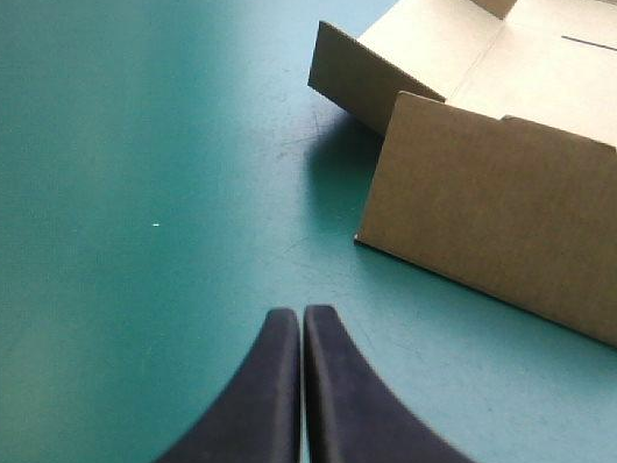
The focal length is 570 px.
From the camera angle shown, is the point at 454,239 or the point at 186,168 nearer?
the point at 454,239

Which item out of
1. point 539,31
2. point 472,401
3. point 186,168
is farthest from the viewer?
point 539,31

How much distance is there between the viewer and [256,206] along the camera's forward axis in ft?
1.30

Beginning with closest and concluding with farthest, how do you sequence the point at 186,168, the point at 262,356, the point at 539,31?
the point at 262,356 → the point at 186,168 → the point at 539,31

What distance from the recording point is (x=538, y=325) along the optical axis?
33.4cm

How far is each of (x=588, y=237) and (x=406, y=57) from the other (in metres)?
0.18

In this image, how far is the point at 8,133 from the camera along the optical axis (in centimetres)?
44.3

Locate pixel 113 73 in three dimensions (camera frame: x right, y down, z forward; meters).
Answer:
(-0.178, -0.144, 0.517)

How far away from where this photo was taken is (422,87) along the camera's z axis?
366 mm

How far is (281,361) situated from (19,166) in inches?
15.22

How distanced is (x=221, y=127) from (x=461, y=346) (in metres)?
0.26

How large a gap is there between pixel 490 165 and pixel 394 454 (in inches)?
10.62

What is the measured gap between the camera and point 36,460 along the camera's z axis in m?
0.27

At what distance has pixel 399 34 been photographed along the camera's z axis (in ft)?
1.39

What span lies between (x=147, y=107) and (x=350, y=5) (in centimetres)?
30.0

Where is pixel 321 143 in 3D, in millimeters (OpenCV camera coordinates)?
(11, -70, 453)

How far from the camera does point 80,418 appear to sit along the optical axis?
0.28 metres

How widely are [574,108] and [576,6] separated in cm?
19.4

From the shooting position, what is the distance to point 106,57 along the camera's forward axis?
1.765 feet

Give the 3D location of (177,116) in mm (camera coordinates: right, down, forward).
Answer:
(-109, -95, 471)

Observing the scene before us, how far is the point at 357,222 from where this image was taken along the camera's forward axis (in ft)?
1.27

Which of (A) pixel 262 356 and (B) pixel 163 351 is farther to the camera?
(B) pixel 163 351

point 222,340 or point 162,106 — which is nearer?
point 222,340
